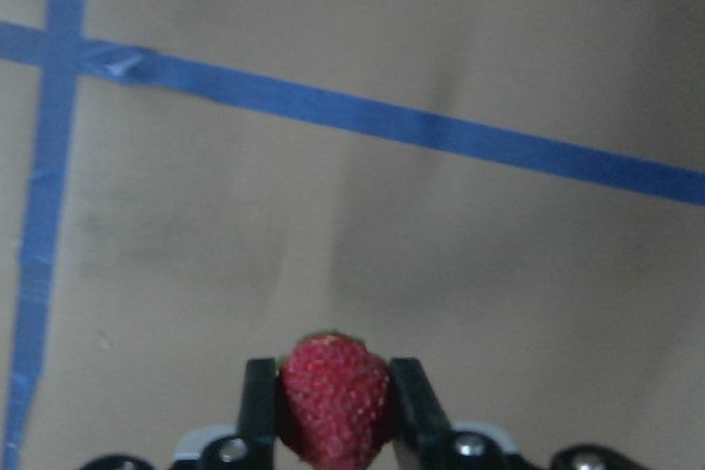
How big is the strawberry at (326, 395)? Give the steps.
Physical size ≈ 2.9 cm
Edges: (284, 359), (383, 444)
Size in pixels = √((383 - 284)² + (444 - 359)²) = 130 px
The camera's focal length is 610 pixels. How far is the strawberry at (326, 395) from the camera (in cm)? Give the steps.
Distance = focal length · physical size / size in pixels = 610 · 2.9 / 130 = 13.6 cm
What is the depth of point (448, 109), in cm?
17.4
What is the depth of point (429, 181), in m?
0.179
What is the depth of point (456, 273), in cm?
18.7
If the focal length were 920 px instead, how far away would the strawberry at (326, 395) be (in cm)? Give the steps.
Distance = focal length · physical size / size in pixels = 920 · 2.9 / 130 = 20.5 cm
